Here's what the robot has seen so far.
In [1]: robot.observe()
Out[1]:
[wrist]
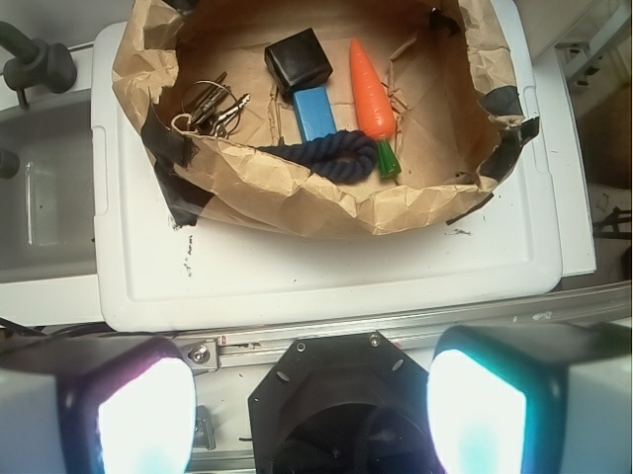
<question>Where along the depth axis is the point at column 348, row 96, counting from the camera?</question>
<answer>Around 28.9 centimetres.</answer>
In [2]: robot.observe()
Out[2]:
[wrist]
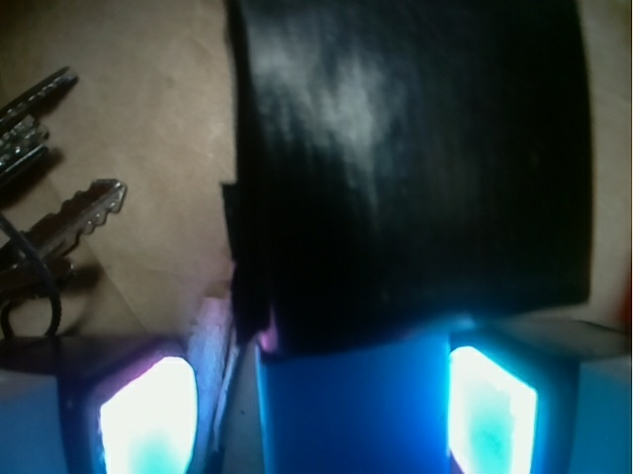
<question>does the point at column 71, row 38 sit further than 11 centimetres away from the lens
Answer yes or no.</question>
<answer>No.</answer>
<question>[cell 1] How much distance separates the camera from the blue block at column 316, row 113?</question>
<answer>Around 27.5 centimetres.</answer>
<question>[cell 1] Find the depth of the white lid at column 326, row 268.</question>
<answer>Around 28.0 centimetres.</answer>
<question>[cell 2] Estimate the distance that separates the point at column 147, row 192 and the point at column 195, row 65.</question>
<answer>Around 2.4 centimetres.</answer>
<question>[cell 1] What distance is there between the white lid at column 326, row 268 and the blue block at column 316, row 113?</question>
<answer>Around 13.2 centimetres.</answer>
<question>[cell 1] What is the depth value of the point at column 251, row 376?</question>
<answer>Around 27.5 centimetres.</answer>
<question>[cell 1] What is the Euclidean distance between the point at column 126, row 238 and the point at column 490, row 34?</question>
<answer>Around 31.3 centimetres.</answer>
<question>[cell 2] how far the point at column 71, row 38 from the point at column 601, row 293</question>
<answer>Around 11.2 centimetres.</answer>
